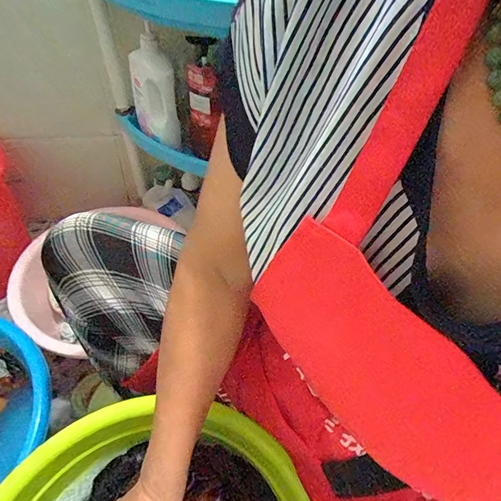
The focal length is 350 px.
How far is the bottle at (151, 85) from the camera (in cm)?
69.5
